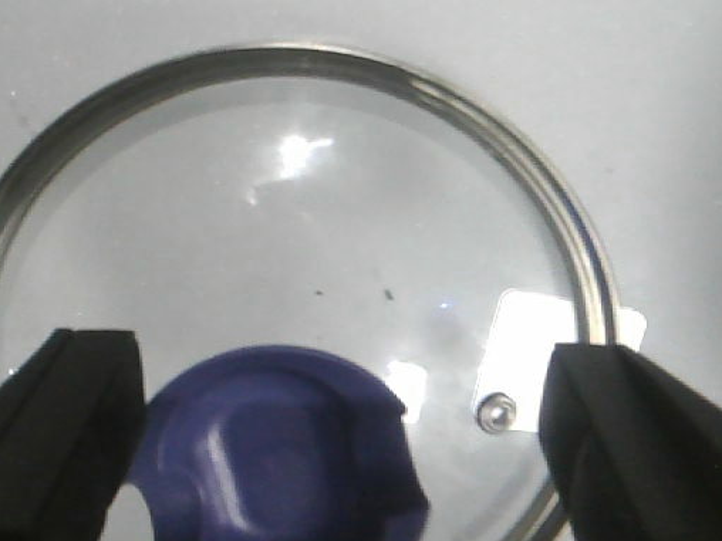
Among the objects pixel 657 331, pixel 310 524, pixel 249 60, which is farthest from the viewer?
pixel 657 331

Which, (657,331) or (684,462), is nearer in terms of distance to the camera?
(684,462)

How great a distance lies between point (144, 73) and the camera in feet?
0.541

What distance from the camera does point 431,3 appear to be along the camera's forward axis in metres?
0.168

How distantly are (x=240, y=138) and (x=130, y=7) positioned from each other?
0.041 m

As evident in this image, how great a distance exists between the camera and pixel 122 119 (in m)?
0.171

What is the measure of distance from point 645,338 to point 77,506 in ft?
0.528

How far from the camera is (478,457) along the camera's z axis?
0.204m

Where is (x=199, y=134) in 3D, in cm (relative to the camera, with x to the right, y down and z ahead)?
(-4.1, -3.5, 17.4)

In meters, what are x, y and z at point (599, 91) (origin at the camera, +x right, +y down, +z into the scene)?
(0.060, -0.045, 0.177)

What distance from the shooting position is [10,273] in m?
0.182

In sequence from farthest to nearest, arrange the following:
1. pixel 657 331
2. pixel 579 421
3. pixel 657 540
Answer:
1. pixel 657 331
2. pixel 579 421
3. pixel 657 540

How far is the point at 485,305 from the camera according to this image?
0.192m

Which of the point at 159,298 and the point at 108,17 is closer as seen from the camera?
the point at 108,17

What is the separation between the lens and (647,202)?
0.611 ft

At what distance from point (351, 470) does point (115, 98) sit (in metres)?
0.103

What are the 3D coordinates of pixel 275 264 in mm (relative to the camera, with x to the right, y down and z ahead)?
(-23, -2, 185)

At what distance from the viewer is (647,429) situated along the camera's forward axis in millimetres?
90

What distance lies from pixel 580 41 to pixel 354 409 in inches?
4.21

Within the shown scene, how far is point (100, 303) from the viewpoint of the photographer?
186mm

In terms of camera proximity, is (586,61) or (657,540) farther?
(586,61)

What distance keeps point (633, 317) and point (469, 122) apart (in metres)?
0.072

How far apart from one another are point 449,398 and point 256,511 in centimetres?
7.3
